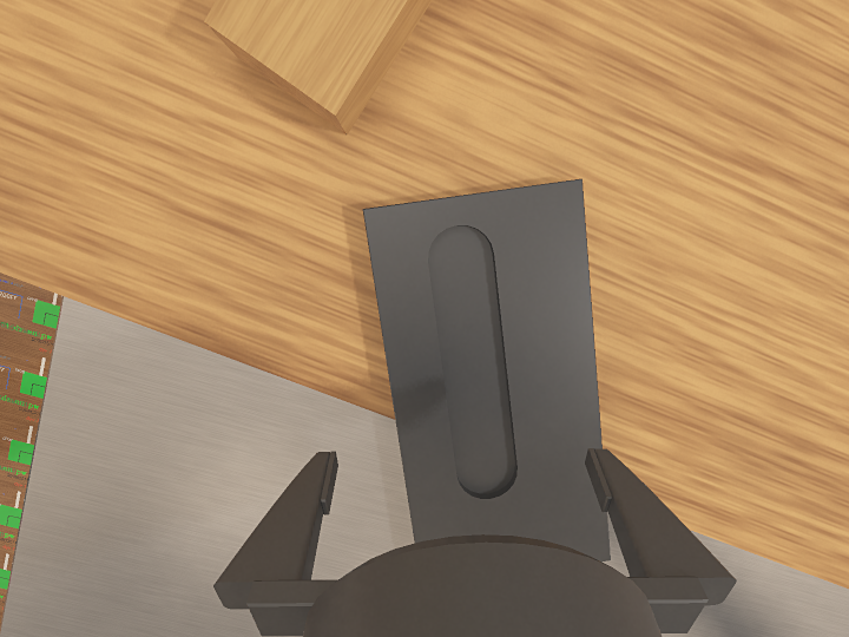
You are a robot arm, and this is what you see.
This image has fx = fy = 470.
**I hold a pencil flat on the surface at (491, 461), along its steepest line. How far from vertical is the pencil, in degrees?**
90 deg

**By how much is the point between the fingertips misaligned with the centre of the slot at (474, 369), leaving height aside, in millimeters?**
18 mm

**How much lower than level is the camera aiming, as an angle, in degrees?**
80 deg

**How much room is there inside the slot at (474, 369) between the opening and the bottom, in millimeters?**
5 mm

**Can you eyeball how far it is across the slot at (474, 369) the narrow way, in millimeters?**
28 mm

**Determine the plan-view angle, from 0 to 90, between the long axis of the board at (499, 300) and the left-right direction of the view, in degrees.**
82 deg

